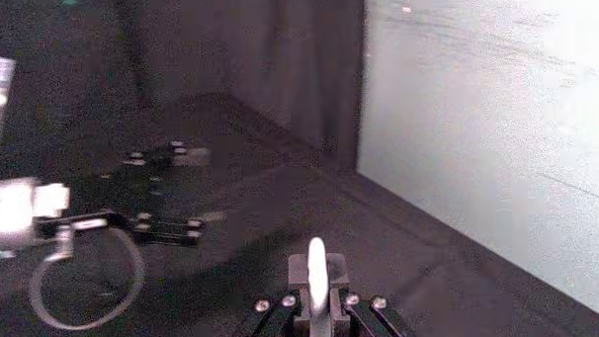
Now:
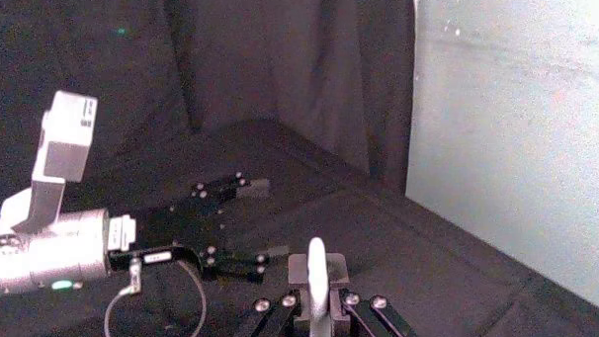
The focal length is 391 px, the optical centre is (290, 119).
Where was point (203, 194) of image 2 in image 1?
[140, 162]
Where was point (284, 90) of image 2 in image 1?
[237, 65]
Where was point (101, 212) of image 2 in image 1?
[28, 180]
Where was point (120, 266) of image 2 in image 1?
[46, 232]
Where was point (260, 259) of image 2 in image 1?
[195, 224]
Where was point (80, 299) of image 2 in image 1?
[16, 270]
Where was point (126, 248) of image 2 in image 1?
[53, 215]
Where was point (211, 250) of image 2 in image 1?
[143, 216]
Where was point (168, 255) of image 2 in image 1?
[102, 222]
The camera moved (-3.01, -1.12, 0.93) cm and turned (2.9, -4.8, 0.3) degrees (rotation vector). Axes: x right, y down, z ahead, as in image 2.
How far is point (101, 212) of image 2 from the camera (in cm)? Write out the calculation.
Match in image 1: (28, 180)
Lens distortion: small
With the camera's turn undone = (28, 180) rotated by (-2.9, 4.8, -0.3) degrees = (71, 198)
Parallax in x = 71 - 101 = -30 px
Pixels from centre = 71 - 290 = -219 px
Depth = (focal length × move right - pixels from centre × move ahead) / parallax = (391 × (-3.01) - (-219) × 0.93) / (-30) = (-1176.91 - (-203.67)) / (-30) = -973.24 / (-30) = 32.4 cm
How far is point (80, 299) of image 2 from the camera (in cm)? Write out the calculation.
Match in image 1: (16, 270)
Lens distortion: small
With the camera's turn undone = (16, 270) rotated by (-2.9, 4.8, -0.3) degrees = (58, 286)
Parallax in x = 58 - 80 = -22 px
Pixels from centre = 58 - 290 = -232 px
Depth = (focal length × move right - pixels from centre × move ahead) / parallax = (391 × (-3.01) - (-232) × 0.93) / (-22) = (-1176.91 - (-215.76)) / (-22) = -961.15 / (-22) = 43.7 cm
